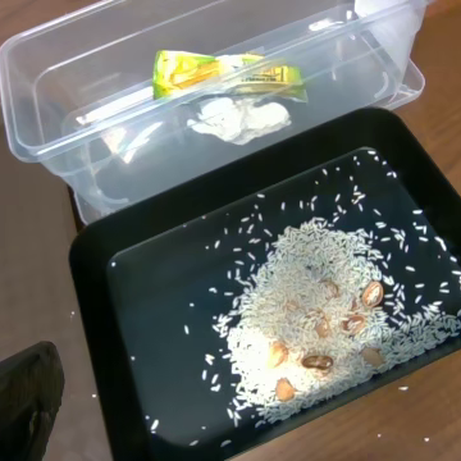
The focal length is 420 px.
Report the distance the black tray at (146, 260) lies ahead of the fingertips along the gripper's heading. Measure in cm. The black tray at (146, 260): 21.7 centimeters.
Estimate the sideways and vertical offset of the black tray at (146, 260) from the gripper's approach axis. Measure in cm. Shift 9.2 centimeters left and 8.9 centimeters down.
